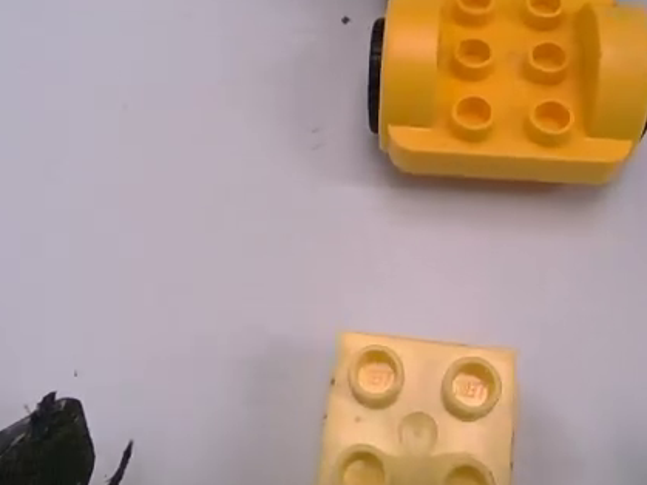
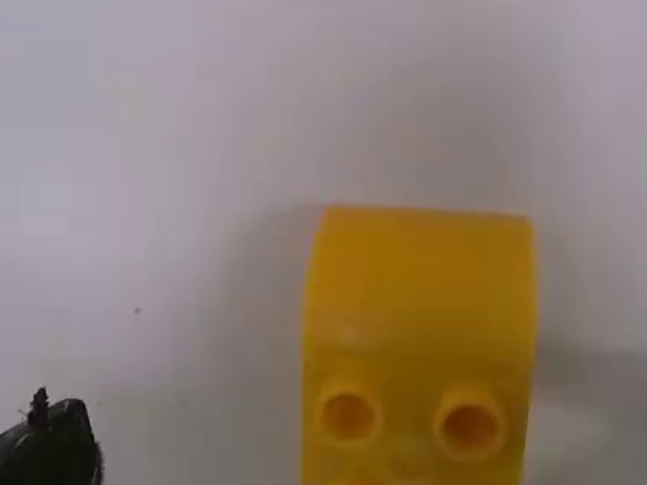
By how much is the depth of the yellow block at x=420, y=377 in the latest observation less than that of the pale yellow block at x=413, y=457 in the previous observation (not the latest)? 2.1 cm
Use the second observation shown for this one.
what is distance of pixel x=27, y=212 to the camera 11.2 cm
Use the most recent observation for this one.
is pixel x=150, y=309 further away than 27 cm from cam no
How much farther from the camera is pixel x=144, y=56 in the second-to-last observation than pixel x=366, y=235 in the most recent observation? 8.1 cm
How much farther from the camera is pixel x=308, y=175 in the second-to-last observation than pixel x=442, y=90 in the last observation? 5.6 cm
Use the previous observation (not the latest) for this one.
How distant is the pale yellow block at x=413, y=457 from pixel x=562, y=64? 8.8 cm
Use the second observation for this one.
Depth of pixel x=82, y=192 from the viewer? 10.9 cm
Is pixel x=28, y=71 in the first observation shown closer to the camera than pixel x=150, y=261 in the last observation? no
